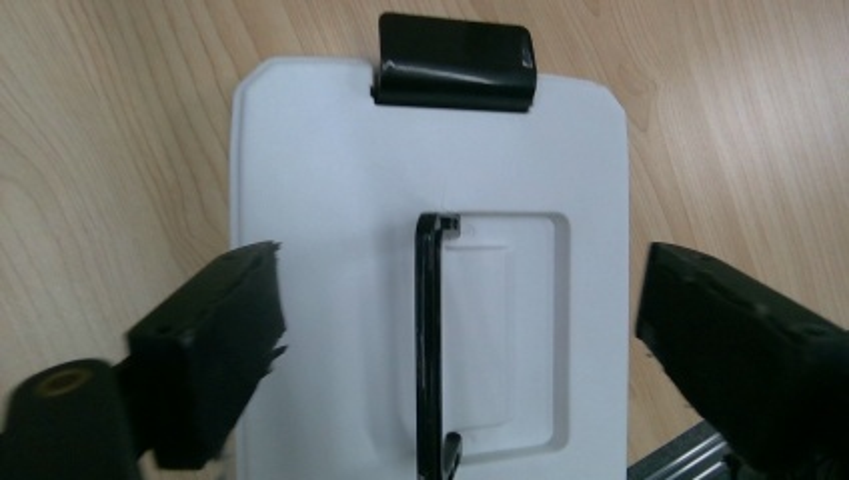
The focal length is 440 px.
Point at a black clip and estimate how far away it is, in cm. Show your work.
Pixel: (455, 63)
Endpoints: (380, 58), (536, 73)
Apparent size = √((536 − 380)² + (73 − 58)²) = 157 px
True size ≈ 6.4 cm
Depth = focal length × true size / apparent size = 440 × 6.4 / 157 = 17.9 cm
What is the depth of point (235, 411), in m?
0.075
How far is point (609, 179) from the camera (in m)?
0.202
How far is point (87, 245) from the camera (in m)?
0.177
